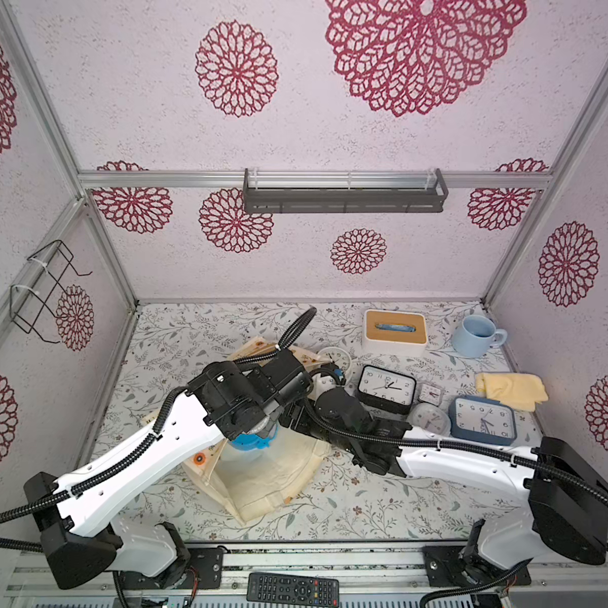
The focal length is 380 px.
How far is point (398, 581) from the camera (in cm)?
74.3
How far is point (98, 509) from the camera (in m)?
0.400
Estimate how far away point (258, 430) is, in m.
0.518
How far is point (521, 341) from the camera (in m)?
1.089
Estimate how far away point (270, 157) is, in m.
0.915
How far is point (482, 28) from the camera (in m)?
0.729
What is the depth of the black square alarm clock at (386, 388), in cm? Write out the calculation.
Physical size ≈ 15.1 cm
Edge pixels: (358, 379), (414, 398)
Size in pixels = √((414 - 358)² + (398 - 379)²) = 59 px
Depth = focal length × physical size / size in pixels = 380 × 15.1 / 59 = 97.3 cm
